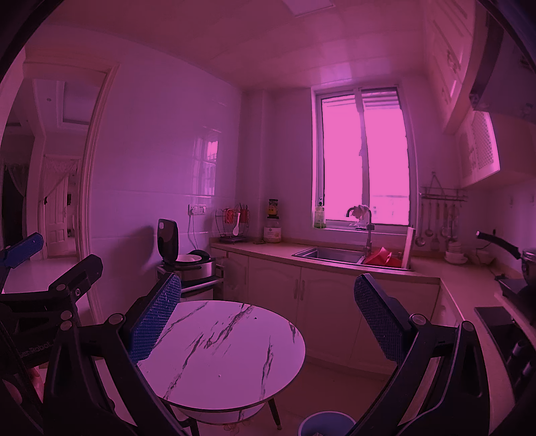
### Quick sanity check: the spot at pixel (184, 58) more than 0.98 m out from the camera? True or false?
True.

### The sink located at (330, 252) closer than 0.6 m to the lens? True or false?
False.

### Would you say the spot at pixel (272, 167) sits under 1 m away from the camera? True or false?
False.

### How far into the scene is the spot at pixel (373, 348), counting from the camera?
0.95 m.

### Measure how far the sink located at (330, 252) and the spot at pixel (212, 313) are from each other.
1.11 m.

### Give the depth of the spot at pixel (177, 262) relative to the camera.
1.24 m.

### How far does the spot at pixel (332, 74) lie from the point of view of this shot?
1.57 m.

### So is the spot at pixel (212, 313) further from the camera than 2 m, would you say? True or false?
False.

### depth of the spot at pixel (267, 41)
1.17 m.

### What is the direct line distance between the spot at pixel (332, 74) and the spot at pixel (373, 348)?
2.25 m.

